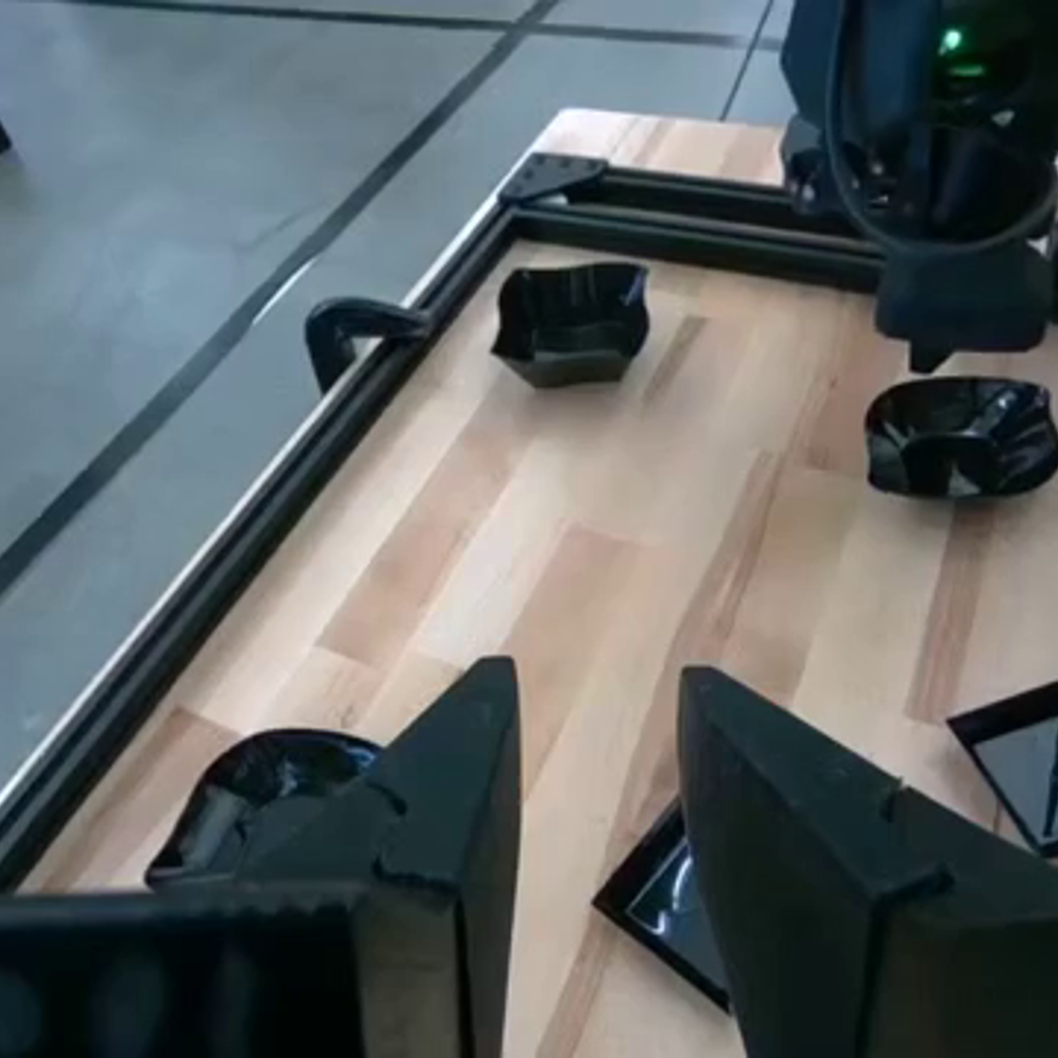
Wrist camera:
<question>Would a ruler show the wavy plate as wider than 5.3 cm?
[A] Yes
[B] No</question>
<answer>A</answer>
